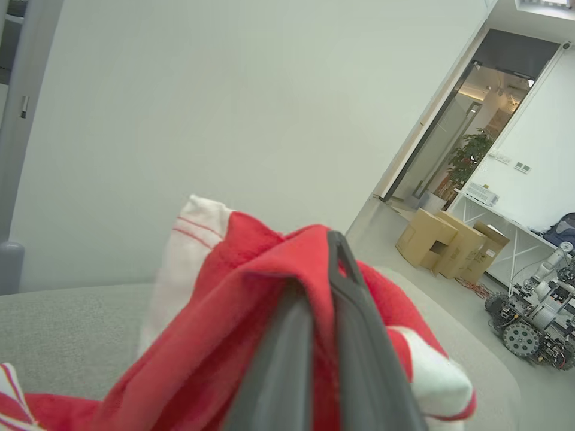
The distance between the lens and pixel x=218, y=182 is 71.6 centimetres.
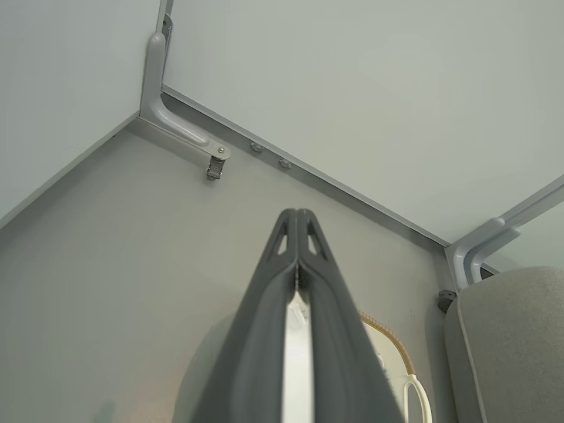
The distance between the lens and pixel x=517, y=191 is 69.4 centimetres.
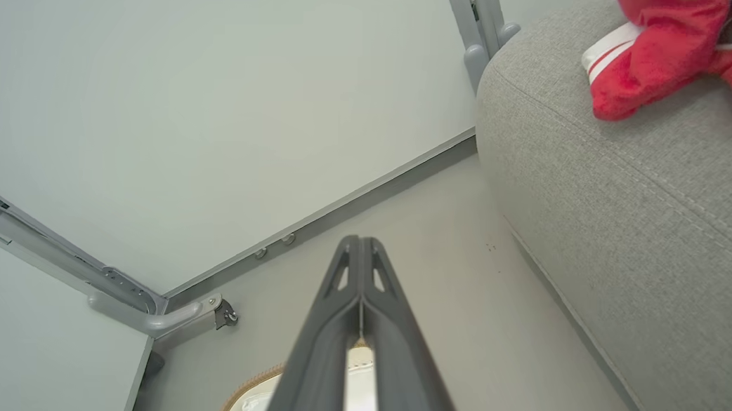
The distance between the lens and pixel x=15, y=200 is 66.4 centimetres.
